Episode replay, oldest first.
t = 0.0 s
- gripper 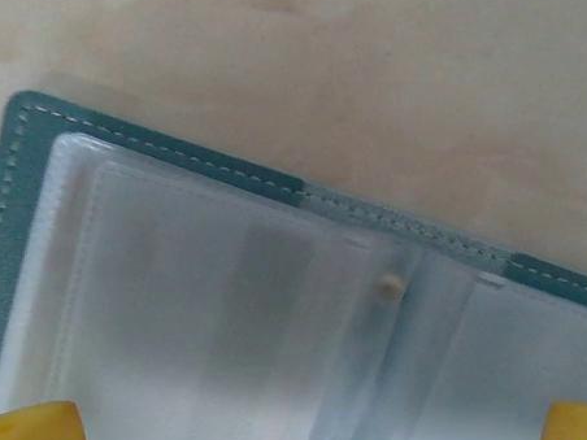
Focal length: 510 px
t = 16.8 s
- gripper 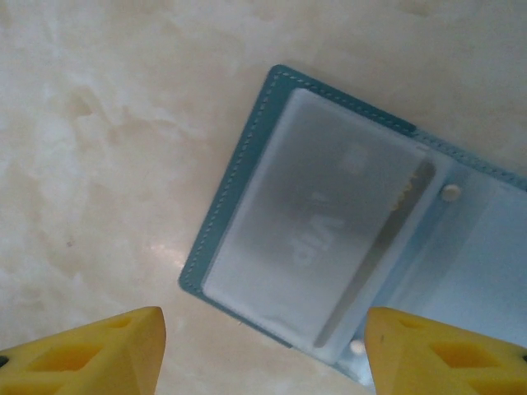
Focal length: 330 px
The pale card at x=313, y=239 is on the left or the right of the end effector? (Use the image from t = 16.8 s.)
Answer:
Right.
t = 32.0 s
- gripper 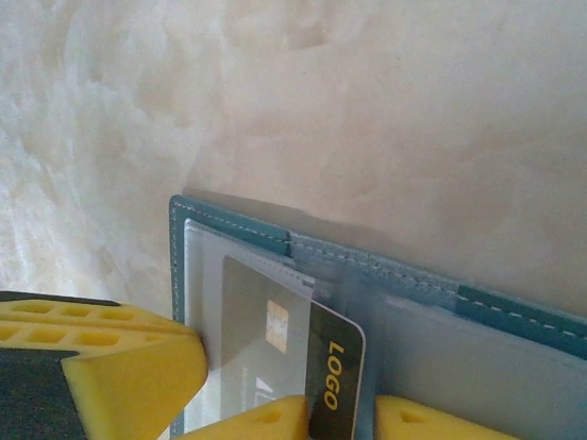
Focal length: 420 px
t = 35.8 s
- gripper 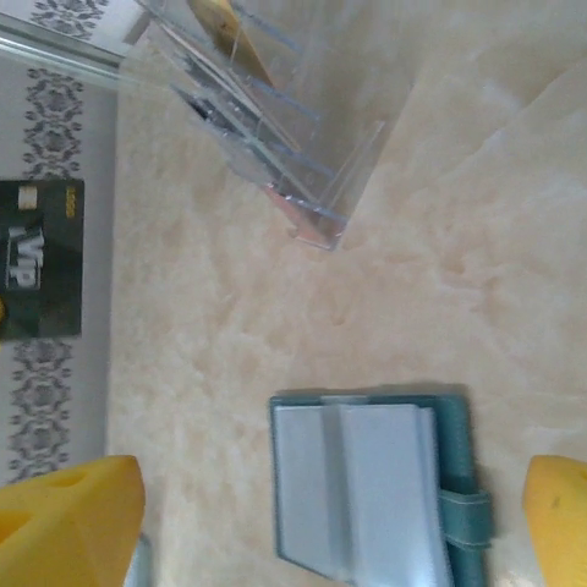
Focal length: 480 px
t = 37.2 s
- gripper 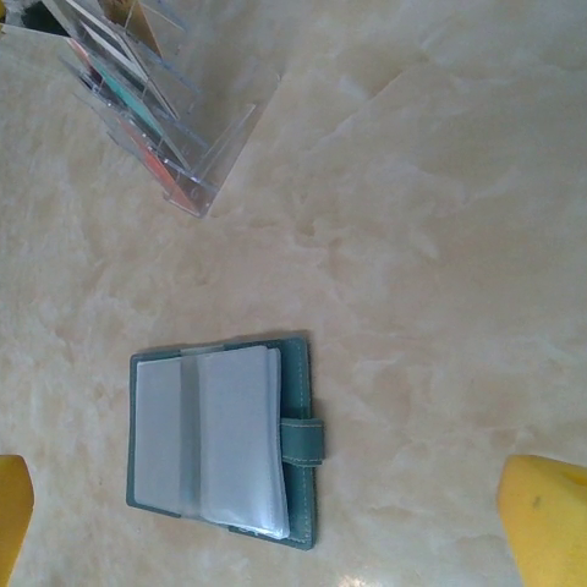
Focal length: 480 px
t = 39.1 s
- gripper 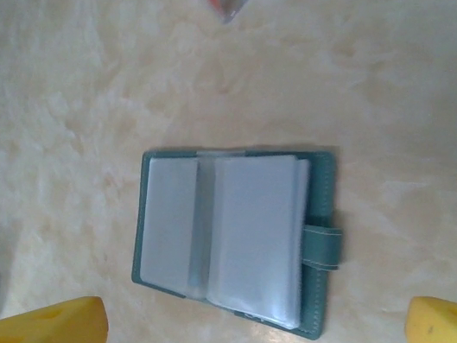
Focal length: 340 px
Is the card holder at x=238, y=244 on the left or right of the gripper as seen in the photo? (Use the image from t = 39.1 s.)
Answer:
Left.
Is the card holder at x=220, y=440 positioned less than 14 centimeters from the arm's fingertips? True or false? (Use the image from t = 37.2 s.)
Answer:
False.
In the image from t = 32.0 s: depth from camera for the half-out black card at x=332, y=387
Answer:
Around 9.8 centimeters.
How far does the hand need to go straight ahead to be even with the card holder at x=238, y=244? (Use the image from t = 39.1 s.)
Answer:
Around 10.3 centimeters.
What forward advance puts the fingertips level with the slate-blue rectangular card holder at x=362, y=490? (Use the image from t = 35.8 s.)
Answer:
Around 11.3 centimeters.
